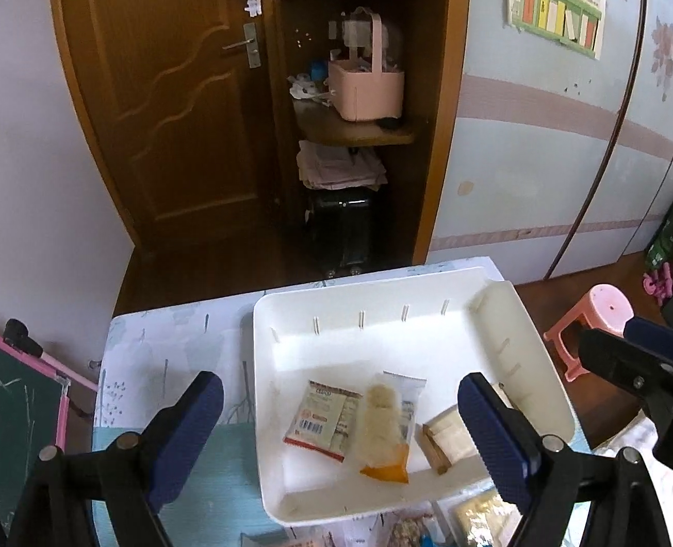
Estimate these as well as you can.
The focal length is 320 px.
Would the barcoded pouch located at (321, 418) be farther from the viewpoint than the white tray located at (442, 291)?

No

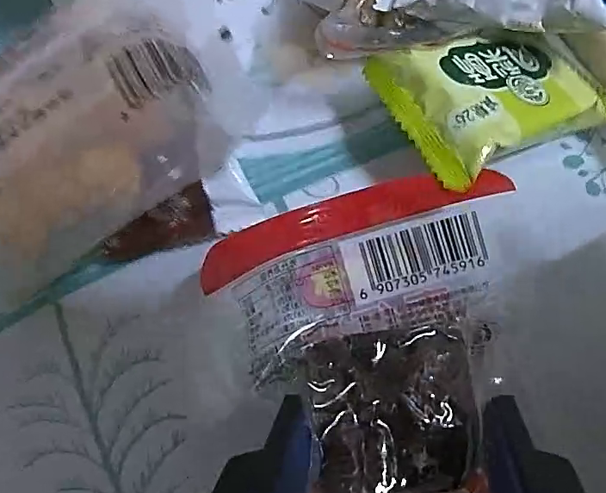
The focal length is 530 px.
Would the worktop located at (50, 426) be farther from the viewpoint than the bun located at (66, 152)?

Yes

